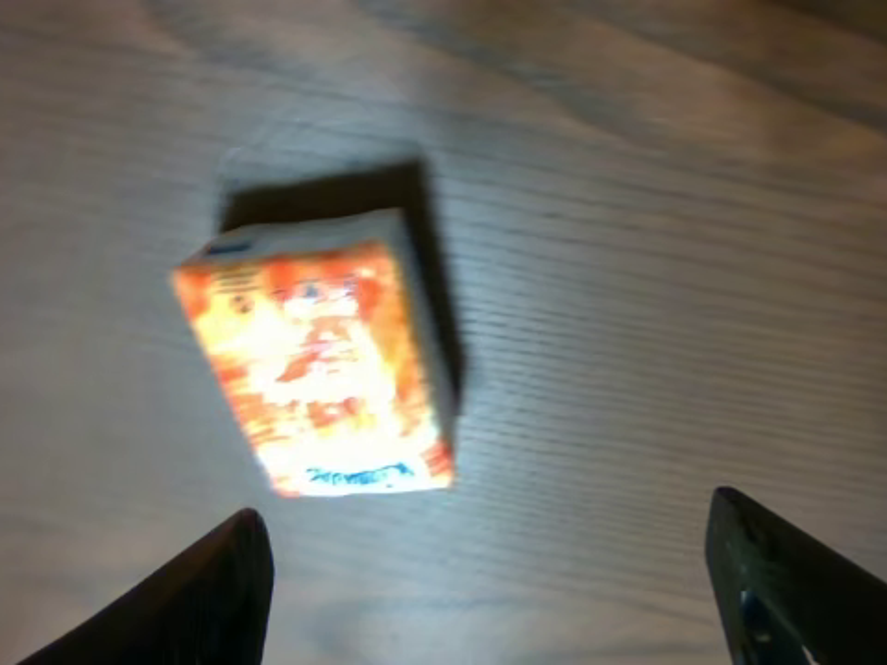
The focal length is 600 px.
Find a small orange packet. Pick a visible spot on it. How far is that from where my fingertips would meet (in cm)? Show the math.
Where the fingertips would meet: pixel (470, 550), depth ≈ 9.5 cm
Small orange packet: pixel (302, 298), depth ≈ 13.2 cm
Forward = object depth - fingertip depth = 13.2 - 9.5 = 3.7 cm
Right of the fingertips ≈ -3.7 cm
Down from the fingertips ≈ -4.2 cm
Straight-line distance = √(forward² + right² + down²) = √(3.7² + (-3.7)² + (-4.2)²) = 6.7 cm
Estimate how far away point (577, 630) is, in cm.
24.0
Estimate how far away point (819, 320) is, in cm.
15.8
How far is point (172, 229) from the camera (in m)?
0.154
